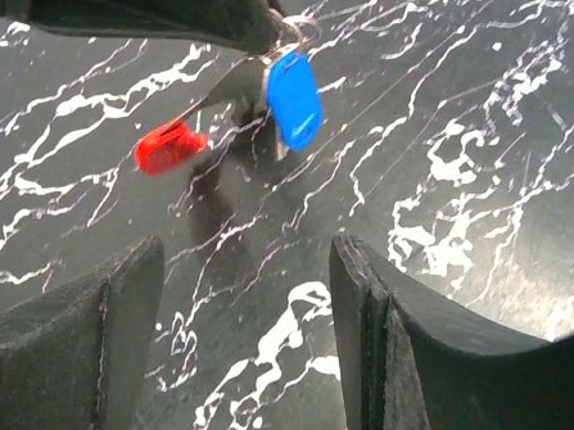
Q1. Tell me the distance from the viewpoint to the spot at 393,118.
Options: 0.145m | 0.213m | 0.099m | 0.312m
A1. 0.312m

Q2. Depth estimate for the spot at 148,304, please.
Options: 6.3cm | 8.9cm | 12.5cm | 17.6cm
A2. 12.5cm

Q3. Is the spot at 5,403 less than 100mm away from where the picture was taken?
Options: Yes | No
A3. Yes

